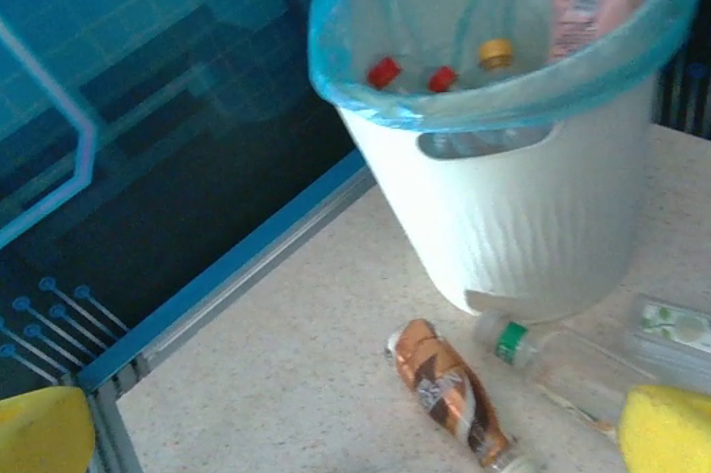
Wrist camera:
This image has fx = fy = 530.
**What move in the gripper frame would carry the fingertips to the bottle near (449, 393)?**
Right: 0.086 m, down: 0.261 m, forward: 0.269 m.

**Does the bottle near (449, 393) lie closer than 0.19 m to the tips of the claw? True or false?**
False.

